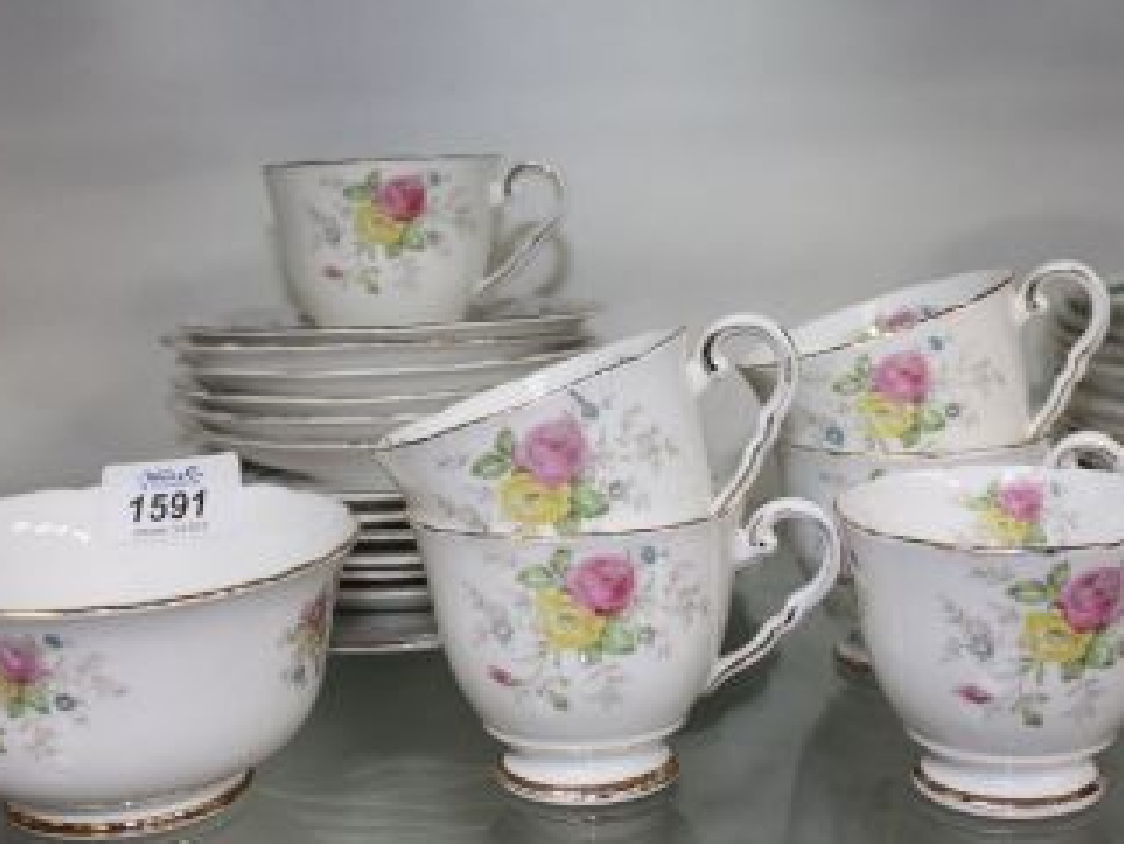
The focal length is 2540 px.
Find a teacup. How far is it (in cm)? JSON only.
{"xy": [1031, 618], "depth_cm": 65.6}
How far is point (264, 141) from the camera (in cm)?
89.8
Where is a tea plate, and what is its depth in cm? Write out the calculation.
Pixel: (393, 334)
Edge pixels: (176, 330), (597, 313)
Apparent span = sqrt((597 - 176)^2 + (330 - 313)^2) = 421 px
True span ≈ 13.0 cm
Depth = focal length * true span / apparent span = 2540 * 13.0 / 421 = 78.4 cm
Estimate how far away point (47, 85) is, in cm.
88.9
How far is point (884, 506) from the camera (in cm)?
72.5
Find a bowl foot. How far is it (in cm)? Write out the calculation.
Pixel: (131, 814)
Edge pixels: (15, 828), (243, 793)
Apparent span = sqrt((243 - 15)^2 + (828 - 793)^2) = 231 px
True span ≈ 6.1 cm
Depth = focal length * true span / apparent span = 2540 * 6.1 / 231 = 67.1 cm
